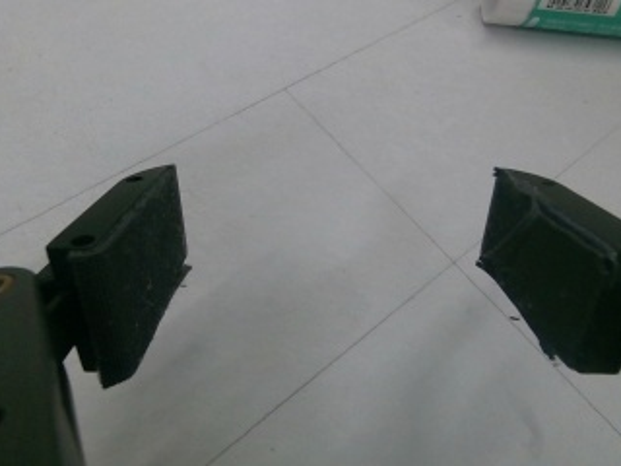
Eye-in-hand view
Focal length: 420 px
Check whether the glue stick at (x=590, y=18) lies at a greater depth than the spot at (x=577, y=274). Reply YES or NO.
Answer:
YES
